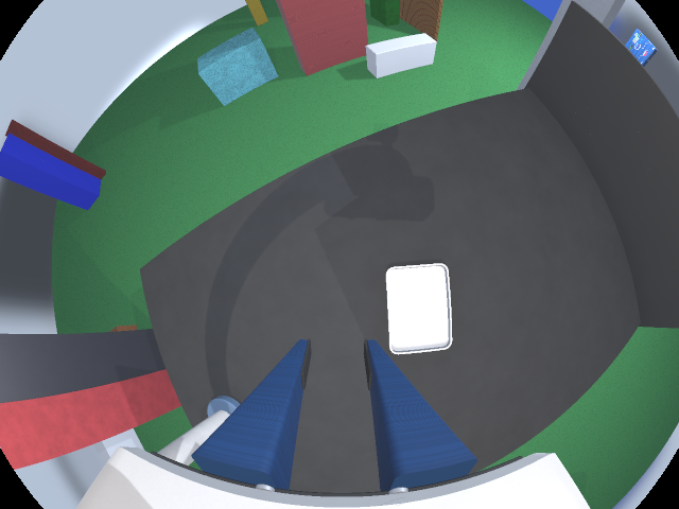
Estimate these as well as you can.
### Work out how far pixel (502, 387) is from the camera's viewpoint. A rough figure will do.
31 cm

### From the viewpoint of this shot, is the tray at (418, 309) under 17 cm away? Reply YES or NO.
NO

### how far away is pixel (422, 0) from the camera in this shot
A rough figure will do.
116 cm

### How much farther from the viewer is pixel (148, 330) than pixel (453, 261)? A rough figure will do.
89 cm

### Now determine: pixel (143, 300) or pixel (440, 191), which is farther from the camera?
pixel (143, 300)

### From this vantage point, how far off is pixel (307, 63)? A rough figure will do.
142 cm

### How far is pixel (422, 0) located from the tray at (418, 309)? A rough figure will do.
245 cm

